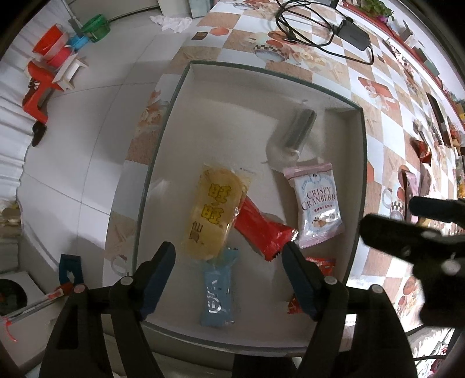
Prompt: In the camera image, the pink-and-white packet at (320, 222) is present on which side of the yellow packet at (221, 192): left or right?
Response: Right

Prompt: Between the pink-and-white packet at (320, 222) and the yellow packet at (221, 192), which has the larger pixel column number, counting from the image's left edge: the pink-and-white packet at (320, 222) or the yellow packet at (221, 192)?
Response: The pink-and-white packet

